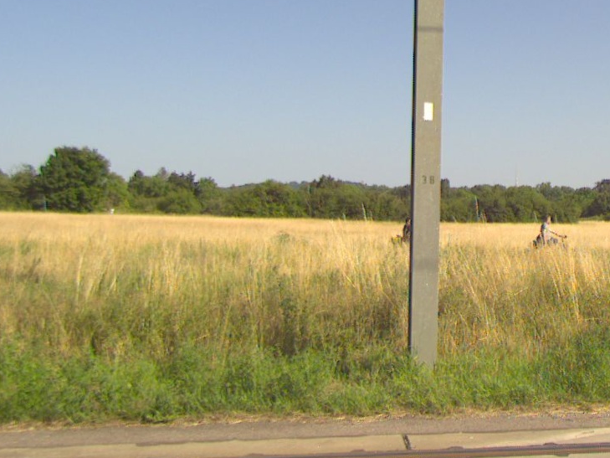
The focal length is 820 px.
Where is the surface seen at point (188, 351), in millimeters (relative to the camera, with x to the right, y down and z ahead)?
(-940, 989, 7376)

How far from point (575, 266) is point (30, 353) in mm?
5657

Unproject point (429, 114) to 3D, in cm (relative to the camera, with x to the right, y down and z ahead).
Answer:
(104, -93, 688)

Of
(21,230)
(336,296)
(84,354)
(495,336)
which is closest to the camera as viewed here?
(84,354)

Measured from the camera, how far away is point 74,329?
26.2 feet

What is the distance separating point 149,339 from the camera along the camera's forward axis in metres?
8.02

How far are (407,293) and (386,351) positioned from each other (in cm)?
65

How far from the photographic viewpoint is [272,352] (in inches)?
312

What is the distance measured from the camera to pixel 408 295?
689cm

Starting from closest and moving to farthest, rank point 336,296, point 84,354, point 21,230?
point 84,354 → point 336,296 → point 21,230

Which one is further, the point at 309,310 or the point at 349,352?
the point at 309,310

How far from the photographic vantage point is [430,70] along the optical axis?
22.5 ft

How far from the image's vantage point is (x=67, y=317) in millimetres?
7989

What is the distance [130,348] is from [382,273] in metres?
3.14

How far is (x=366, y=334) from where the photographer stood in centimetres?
815

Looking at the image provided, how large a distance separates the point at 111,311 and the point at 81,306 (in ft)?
1.12

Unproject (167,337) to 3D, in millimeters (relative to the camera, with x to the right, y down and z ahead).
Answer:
(-1222, 956, 8116)

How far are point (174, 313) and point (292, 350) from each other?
1.31 meters

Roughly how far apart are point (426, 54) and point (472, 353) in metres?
2.55

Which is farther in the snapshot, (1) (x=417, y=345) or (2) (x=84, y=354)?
(2) (x=84, y=354)

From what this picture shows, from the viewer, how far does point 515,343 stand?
766 centimetres

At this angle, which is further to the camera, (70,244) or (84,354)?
(70,244)

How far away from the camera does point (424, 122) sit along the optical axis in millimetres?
6835
